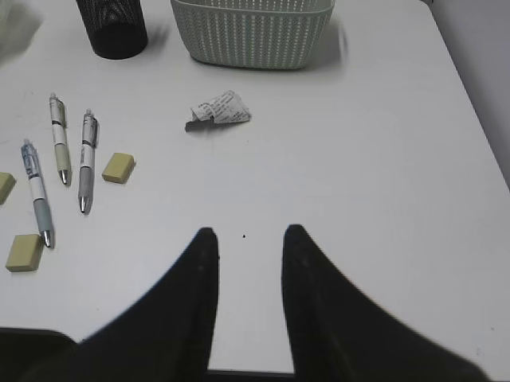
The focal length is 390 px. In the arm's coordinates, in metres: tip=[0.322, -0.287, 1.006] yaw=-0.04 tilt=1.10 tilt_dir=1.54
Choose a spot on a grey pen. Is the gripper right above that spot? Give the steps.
Grey pen: pixel (30, 161)
Spot straight below the gripper: below the image
Offset right in the image ≈ -0.228 m
Offset up in the image ≈ 0.216 m
Image right, in the arm's axes = (cos(yaw), sin(yaw)) = (cos(-0.04), sin(-0.04)) = (0.999, -0.040)
Image up, in the arm's axes = (-sin(yaw), cos(yaw)) = (0.040, 0.999)
Move = offset right × image right + offset up × image up = -0.228 × (0.999, -0.040) + 0.216 × (0.040, 0.999) = (-0.219, 0.225) m
Goal = tip + move = (0.322, -0.287) + (-0.219, 0.225) = (0.103, -0.062) m
Distance to move = √((-0.219)² + 0.225²) = 0.314 m
Lined up (within 0.02 m)? 0.314 ≥ 0.02, so no
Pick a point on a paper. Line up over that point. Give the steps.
Paper: pixel (225, 107)
Spot straight below the gripper: below the image
Offset right in the image ≈ -0.028 m
Offset up in the image ≈ 0.280 m
Image right, in the arm's axes = (cos(yaw), sin(yaw)) = (cos(-0.04), sin(-0.04)) = (0.999, -0.040)
Image up, in the arm's axes = (-sin(yaw), cos(yaw)) = (0.040, 0.999)
Move = offset right × image right + offset up × image up = -0.028 × (0.999, -0.040) + 0.280 × (0.040, 0.999) = (-0.017, 0.281) m
Goal = tip + move = (0.322, -0.287) + (-0.017, 0.281) = (0.305, -0.006) m
Distance to move = √((-0.017)² + 0.281²) = 0.282 m
Already lined up (within 0.02 m)? 0.282 ≥ 0.02, so no
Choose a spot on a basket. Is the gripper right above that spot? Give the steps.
Basket: pixel (245, 33)
Spot straight below the gripper: below the image
Offset right in the image ≈ -0.004 m
Offset up in the image ≈ 0.361 m
Image right, in the arm's axes = (cos(yaw), sin(yaw)) = (cos(-0.04), sin(-0.04)) = (0.999, -0.040)
Image up, in the arm's axes = (-sin(yaw), cos(yaw)) = (0.040, 0.999)
Move = offset right × image right + offset up × image up = -0.004 × (0.999, -0.040) + 0.361 × (0.040, 0.999) = (0.010, 0.361) m
Goal = tip + move = (0.322, -0.287) + (0.010, 0.361) = (0.332, 0.074) m
Distance to move = √(0.010² + 0.361²) = 0.361 m
Lined up (within 0.02 m)? 0.361 ≥ 0.02, so no
